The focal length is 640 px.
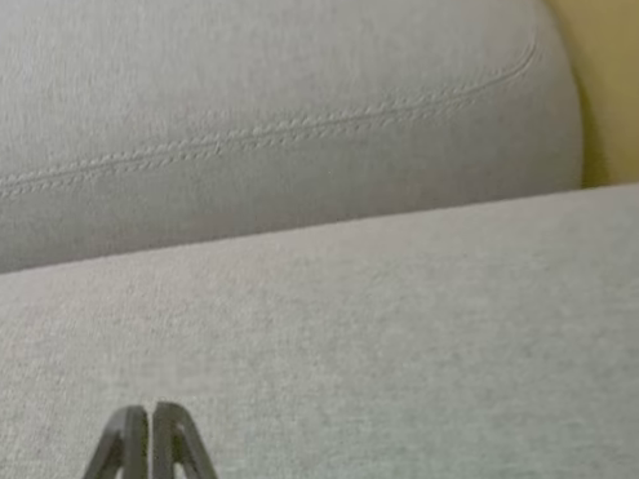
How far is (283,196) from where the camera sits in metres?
0.371

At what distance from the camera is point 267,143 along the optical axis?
0.365 m

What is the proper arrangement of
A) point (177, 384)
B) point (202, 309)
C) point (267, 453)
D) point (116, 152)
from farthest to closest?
point (116, 152) → point (202, 309) → point (177, 384) → point (267, 453)

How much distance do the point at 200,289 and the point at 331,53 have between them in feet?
0.626

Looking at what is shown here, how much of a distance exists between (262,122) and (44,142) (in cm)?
12.4

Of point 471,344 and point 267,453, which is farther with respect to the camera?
point 471,344

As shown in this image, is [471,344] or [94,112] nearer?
[471,344]

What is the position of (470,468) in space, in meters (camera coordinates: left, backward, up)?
(-0.039, -0.173, -0.059)

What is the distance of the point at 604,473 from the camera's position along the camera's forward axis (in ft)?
0.569

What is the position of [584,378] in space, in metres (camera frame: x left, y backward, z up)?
(-0.072, -0.198, -0.040)

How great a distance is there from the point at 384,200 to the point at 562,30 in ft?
0.531

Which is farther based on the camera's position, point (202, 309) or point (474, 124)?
point (474, 124)

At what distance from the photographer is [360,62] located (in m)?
0.382

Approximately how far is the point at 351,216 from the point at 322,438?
213 mm

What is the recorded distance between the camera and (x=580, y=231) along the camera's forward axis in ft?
0.855

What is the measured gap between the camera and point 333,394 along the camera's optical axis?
0.633 ft

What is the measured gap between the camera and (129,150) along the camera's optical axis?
35.8 centimetres

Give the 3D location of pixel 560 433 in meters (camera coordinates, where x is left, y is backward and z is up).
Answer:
(-0.063, -0.183, -0.052)

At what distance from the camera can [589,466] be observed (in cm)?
17.5

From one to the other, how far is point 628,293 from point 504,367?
2.06 inches

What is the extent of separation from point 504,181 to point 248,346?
0.231 m

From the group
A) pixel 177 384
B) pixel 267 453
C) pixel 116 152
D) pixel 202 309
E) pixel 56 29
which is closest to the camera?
pixel 267 453

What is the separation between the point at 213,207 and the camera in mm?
367
